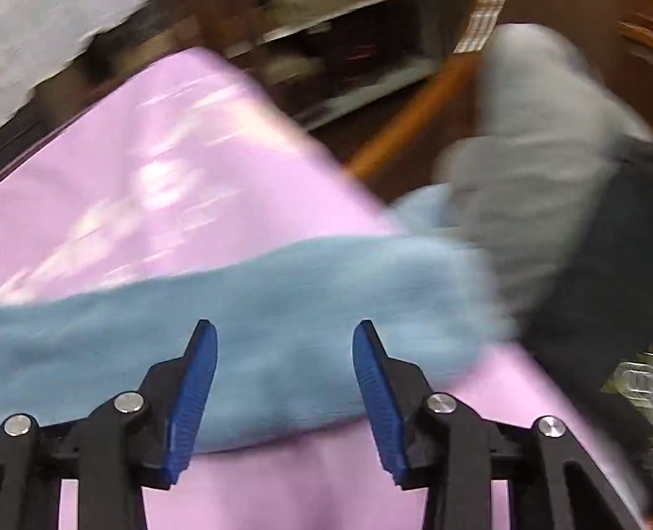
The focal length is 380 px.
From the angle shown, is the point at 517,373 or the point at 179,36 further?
the point at 179,36

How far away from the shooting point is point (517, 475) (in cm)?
6.9

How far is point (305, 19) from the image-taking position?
3.224ft

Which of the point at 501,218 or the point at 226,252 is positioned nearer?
the point at 226,252

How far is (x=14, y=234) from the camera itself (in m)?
0.310

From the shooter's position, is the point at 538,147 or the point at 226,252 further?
the point at 538,147

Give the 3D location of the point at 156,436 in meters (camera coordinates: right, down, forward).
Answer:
(-0.035, 0.037, 0.069)

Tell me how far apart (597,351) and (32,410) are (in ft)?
1.223

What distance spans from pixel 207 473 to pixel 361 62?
55.96 inches

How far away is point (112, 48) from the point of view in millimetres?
858

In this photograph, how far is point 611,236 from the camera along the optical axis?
0.243 metres

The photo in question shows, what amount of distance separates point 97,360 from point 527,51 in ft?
1.326

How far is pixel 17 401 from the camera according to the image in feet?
0.547

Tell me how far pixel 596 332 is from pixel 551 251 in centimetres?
7.9

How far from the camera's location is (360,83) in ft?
4.386

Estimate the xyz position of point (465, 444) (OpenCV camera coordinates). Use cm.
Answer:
(2.9, 3.6, 6.7)

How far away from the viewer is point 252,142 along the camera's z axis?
0.932ft

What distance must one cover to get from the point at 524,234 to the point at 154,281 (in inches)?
11.04

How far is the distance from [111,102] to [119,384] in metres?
0.436

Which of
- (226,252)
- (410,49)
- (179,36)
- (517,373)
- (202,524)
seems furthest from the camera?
(410,49)

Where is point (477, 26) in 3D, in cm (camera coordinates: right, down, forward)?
(21.3, -31.0, 40.9)

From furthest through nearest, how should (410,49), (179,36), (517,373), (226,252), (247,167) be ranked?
(410,49) → (179,36) → (247,167) → (226,252) → (517,373)

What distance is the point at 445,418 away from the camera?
7.5 centimetres
